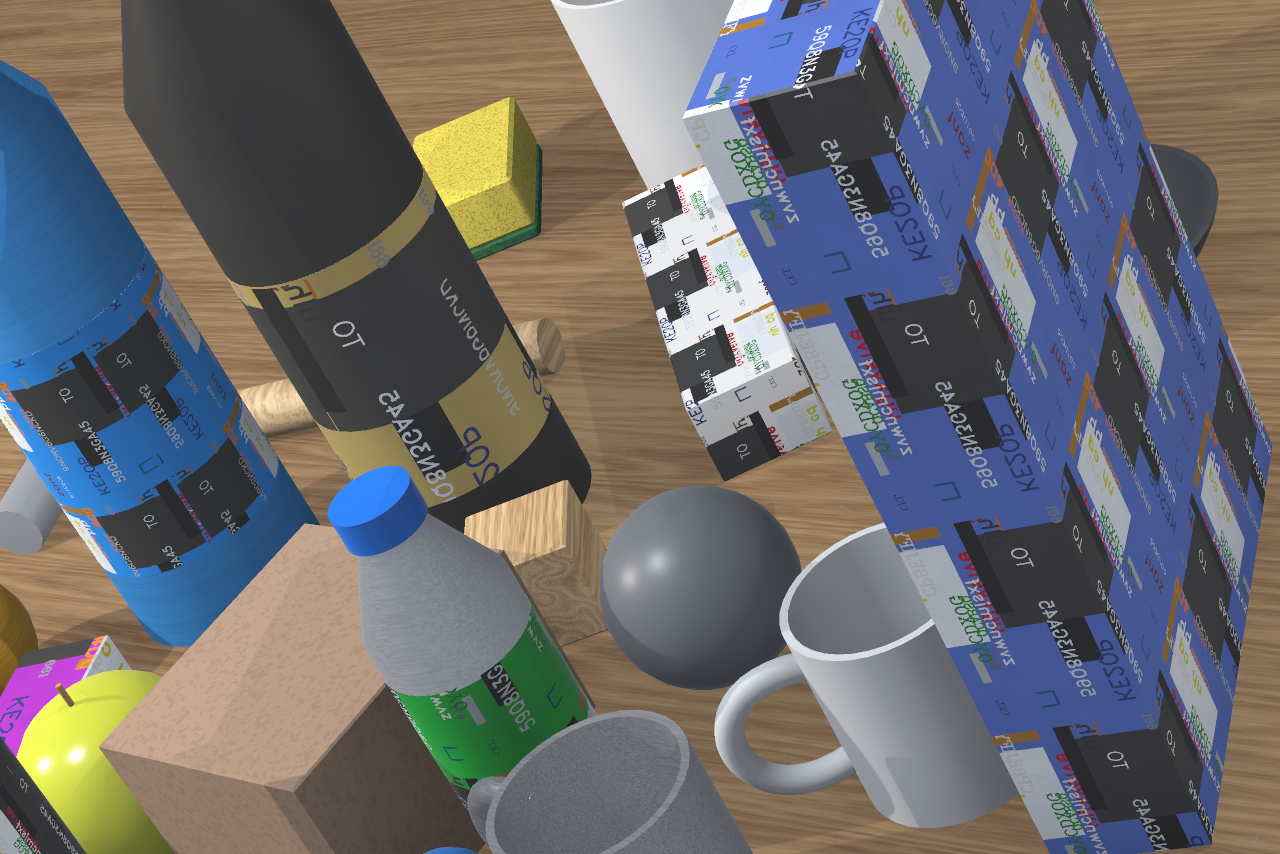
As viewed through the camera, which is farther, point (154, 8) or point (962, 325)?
point (154, 8)

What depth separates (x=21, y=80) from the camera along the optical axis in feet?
3.84

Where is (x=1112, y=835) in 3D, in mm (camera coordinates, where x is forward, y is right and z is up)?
(920, 146, -126)

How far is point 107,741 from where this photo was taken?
42.41 inches

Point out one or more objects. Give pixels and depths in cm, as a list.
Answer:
- sponge [487, 175]: 141.9 cm
- box [722, 327]: 120.6 cm

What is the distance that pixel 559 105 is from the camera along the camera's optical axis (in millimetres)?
1533

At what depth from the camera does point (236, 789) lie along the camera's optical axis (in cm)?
103.0

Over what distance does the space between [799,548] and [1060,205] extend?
10.63 inches

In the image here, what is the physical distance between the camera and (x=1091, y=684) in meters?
0.88

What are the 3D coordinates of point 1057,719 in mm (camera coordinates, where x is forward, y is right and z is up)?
(895, 125, -88)

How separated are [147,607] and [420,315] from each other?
0.667 feet

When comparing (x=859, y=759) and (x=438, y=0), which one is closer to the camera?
(x=859, y=759)

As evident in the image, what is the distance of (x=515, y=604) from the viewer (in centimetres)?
98.9

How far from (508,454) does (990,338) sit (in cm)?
39.9

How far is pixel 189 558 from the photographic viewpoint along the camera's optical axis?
1238mm

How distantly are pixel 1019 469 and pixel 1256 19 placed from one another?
52.3 cm

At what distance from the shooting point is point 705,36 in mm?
1336

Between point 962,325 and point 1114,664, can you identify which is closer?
point 962,325
